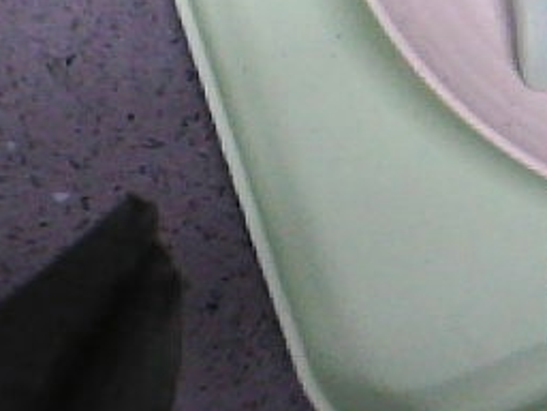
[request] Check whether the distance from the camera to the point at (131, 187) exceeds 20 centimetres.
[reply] Yes.
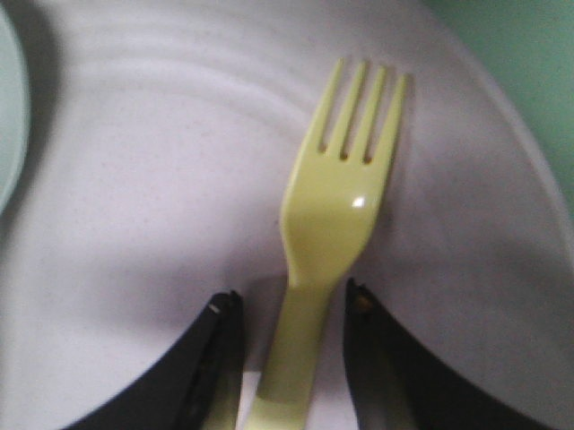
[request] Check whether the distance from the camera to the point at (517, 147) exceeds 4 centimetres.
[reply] Yes.
